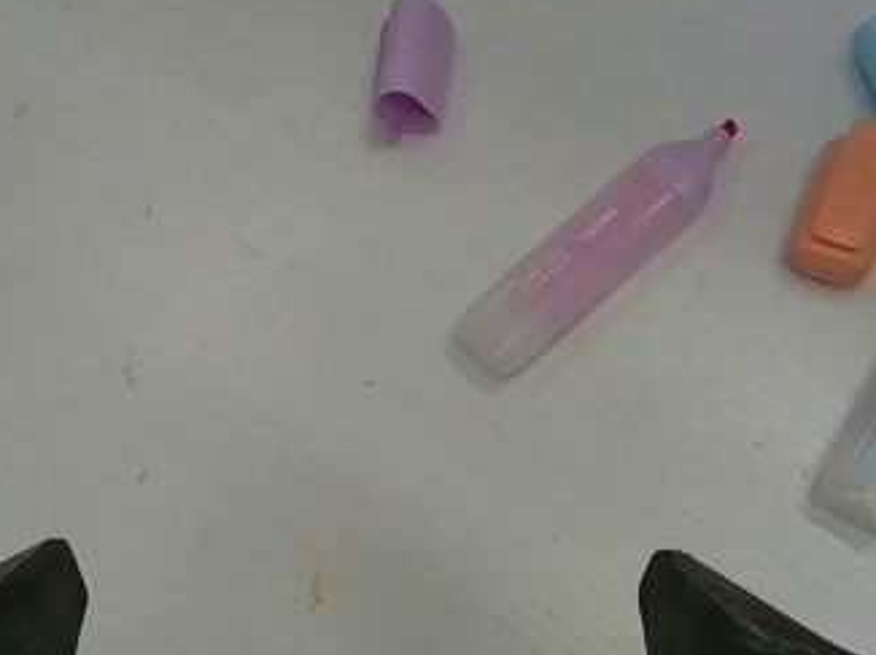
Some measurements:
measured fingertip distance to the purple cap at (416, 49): 0.223m
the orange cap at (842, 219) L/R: right
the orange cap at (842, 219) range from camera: 0.286m
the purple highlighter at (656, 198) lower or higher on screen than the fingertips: higher
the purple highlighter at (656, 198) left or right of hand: right
